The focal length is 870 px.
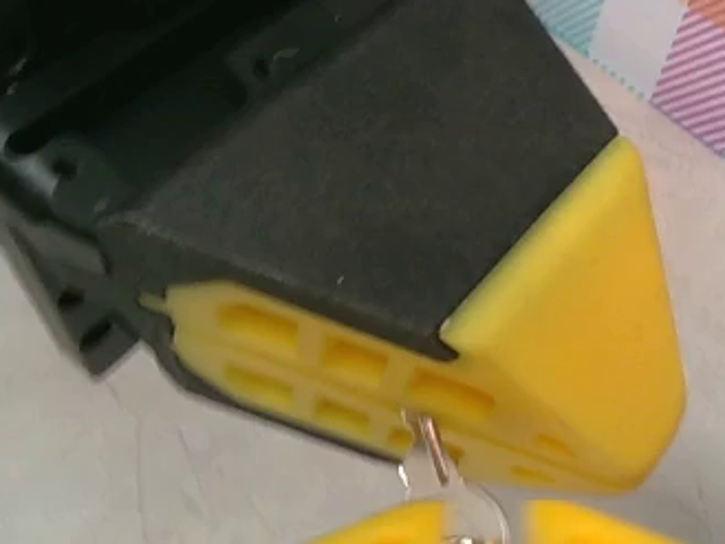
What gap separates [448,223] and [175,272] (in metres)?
0.03

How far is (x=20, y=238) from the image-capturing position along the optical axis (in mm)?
110

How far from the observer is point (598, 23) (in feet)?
2.47

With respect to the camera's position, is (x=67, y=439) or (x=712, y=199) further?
(x=712, y=199)

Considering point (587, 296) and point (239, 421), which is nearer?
point (587, 296)

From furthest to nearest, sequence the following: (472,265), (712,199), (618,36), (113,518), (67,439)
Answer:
(618,36) → (712,199) → (67,439) → (113,518) → (472,265)

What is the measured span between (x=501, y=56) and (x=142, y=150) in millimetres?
43

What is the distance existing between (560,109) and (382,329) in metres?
0.03

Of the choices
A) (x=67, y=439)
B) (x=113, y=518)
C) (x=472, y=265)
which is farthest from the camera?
(x=67, y=439)

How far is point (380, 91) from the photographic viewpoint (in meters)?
0.10

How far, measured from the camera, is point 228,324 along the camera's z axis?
0.10 metres

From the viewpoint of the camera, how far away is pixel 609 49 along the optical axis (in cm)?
74.8

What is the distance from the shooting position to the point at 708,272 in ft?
1.74

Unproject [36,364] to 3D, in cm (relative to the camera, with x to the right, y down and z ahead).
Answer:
(-14.5, 4.1, 41.4)

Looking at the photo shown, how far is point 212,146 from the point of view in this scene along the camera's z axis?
0.09m

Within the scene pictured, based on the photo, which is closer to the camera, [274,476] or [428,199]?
[428,199]

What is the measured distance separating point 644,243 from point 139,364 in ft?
1.16

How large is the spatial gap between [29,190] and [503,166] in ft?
0.17

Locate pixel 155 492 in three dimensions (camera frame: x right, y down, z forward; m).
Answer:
(-0.083, 0.089, 0.372)

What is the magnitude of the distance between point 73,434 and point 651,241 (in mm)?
335

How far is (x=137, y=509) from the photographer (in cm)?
36.5

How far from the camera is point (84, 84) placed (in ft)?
0.34

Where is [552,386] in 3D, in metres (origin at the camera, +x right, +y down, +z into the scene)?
(0.020, 0.012, 0.092)
